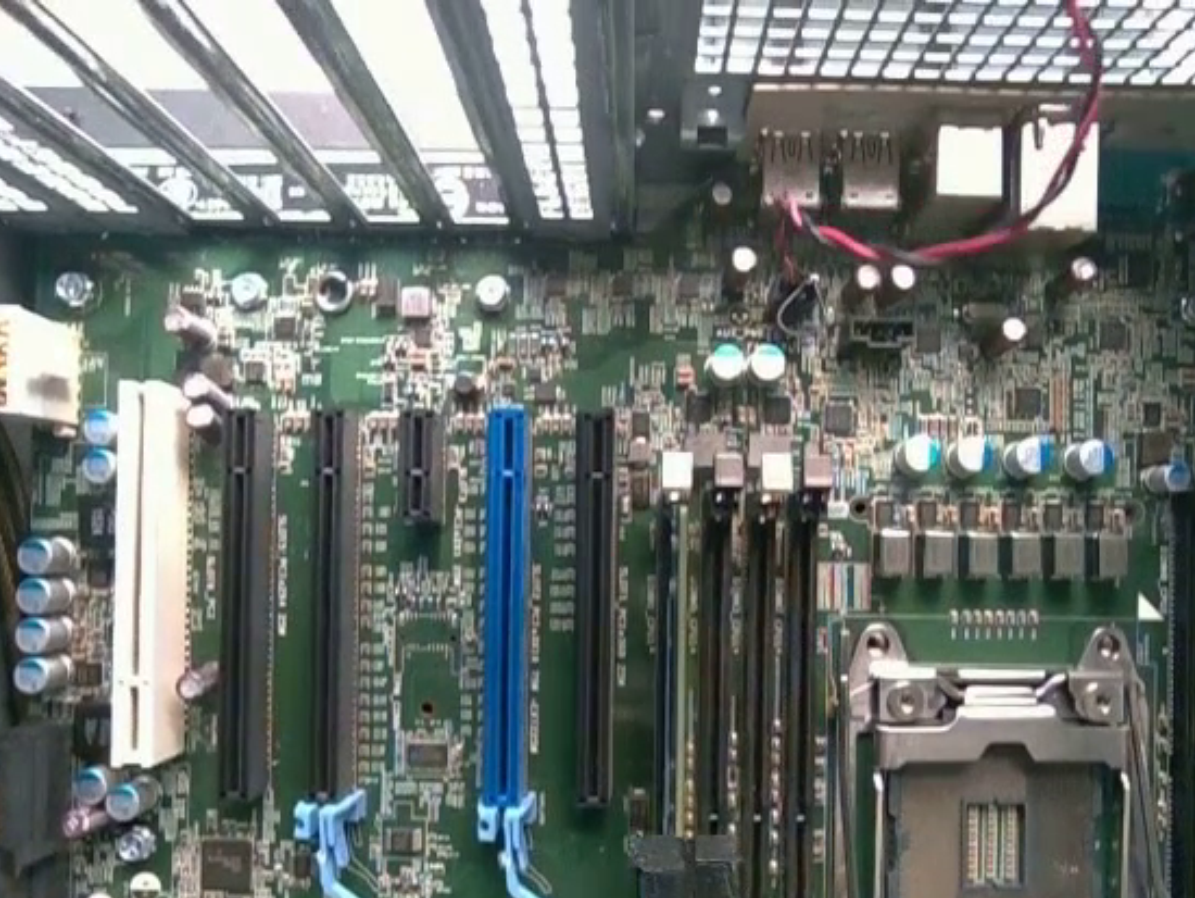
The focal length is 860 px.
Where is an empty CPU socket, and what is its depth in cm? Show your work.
Pixel: (991, 816)
Edges: (856, 810), (1127, 797)
Size in pixels = √((1127 − 856)² + (810 − 797)²) = 271 px
Real size ≈ 6.6 cm
Distance from the camera = focal length × real size / size in pixels = 860 × 6.6 / 271 = 20.9 cm
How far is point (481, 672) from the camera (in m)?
0.21
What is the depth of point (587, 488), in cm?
19.8
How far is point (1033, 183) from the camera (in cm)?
17.9
